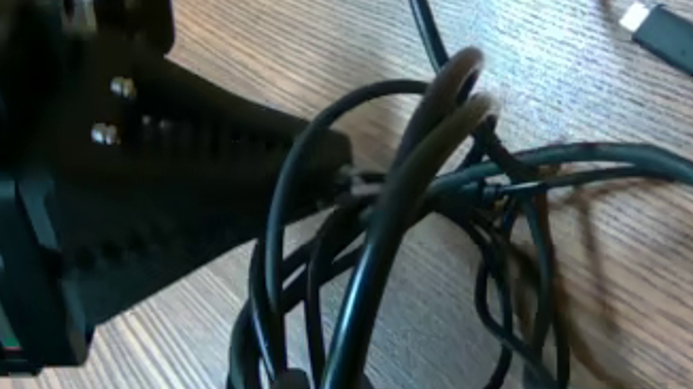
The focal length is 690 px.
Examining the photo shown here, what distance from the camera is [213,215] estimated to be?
0.556ft

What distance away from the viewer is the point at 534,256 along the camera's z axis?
0.214m

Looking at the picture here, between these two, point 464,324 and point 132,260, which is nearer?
point 132,260

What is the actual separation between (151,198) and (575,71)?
134mm

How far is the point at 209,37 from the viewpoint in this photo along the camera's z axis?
1.119ft

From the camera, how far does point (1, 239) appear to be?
0.495ft

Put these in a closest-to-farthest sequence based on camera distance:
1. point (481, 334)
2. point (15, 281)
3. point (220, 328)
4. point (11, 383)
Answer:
point (15, 281) → point (481, 334) → point (220, 328) → point (11, 383)

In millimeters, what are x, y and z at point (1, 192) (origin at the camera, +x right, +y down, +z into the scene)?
(-73, 0, 144)

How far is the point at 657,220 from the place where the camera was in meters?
0.194

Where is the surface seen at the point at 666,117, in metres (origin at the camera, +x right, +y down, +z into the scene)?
(0.090, -0.022, 0.195)

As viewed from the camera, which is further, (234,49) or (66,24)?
(234,49)

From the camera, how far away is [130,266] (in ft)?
0.553

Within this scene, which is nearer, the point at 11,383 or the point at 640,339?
the point at 640,339

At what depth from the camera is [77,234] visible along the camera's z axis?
0.154 meters

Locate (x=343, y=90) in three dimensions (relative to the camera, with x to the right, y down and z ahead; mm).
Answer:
(-1, -42, 277)

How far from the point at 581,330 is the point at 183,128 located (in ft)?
0.414

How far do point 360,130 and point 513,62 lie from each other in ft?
0.218

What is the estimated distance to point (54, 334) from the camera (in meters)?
0.172

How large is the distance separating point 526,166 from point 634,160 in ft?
0.103

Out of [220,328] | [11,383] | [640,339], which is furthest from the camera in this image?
[11,383]

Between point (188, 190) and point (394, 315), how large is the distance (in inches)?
4.25

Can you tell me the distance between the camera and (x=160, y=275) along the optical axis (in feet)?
0.576

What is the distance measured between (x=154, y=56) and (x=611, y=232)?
0.138 metres
